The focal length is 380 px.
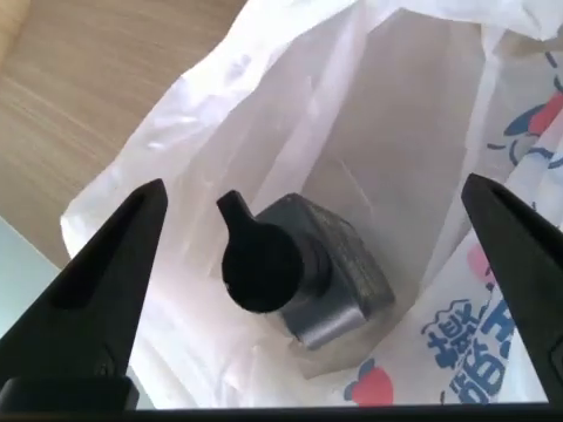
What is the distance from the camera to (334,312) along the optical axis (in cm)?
16.1

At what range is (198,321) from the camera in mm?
218

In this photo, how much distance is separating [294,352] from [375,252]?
0.079 meters

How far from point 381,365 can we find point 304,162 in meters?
0.129

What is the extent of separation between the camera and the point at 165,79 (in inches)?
13.48

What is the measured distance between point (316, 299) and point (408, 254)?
8.3cm

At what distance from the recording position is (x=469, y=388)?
165mm

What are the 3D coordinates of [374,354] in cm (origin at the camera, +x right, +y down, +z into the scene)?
(5.4, 8.2, 21.9)

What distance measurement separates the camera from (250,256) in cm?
13.7

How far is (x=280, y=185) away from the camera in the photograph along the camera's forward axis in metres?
0.253

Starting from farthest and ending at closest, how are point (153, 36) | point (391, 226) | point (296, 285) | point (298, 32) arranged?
point (153, 36) → point (391, 226) → point (298, 32) → point (296, 285)

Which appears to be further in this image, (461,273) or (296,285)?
(461,273)

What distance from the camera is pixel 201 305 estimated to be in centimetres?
22.8

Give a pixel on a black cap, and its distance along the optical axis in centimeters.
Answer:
[312, 276], 14.3 centimeters

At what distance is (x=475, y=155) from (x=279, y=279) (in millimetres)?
139

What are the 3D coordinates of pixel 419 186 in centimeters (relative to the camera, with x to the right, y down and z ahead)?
(8.0, -1.4, 22.1)

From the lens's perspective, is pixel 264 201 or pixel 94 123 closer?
pixel 264 201

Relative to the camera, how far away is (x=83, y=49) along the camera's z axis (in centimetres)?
39.9
